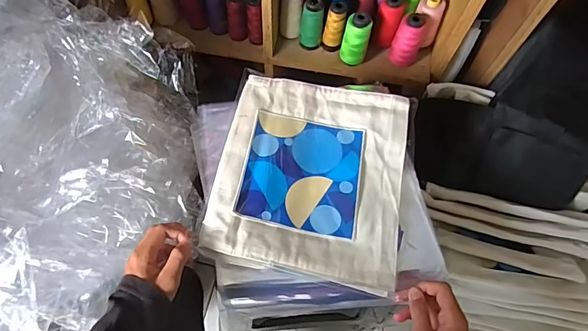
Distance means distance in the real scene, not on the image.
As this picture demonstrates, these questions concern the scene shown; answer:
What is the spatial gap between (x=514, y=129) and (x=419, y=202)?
28.4cm

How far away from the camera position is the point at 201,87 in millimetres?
1170

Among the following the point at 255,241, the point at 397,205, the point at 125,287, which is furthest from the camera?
the point at 397,205

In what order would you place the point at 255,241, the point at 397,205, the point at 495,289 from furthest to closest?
the point at 495,289
the point at 397,205
the point at 255,241

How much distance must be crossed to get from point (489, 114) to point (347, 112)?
11.15 inches

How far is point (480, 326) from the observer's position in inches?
32.91

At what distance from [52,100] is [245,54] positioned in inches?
16.16

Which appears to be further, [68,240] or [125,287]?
[68,240]

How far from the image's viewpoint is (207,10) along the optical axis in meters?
0.831

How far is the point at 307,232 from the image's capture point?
0.543 m

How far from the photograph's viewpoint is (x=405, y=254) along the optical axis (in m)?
0.559

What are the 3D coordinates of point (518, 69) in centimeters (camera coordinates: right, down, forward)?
(38.6, -16.7, 75.3)

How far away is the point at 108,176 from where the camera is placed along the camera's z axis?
0.633 meters

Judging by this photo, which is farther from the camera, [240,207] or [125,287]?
[240,207]

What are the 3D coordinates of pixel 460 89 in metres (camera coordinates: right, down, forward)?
(0.308, -0.143, 0.806)

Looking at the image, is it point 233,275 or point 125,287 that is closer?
point 125,287

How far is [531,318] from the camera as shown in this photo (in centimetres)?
77.4

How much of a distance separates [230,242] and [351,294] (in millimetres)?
207

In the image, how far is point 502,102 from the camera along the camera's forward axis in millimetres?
748

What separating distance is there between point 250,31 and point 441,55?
37.4cm

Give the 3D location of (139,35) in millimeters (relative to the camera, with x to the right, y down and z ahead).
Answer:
(-253, -213, 668)

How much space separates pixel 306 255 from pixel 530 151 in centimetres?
46.6

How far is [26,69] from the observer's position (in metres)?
0.548
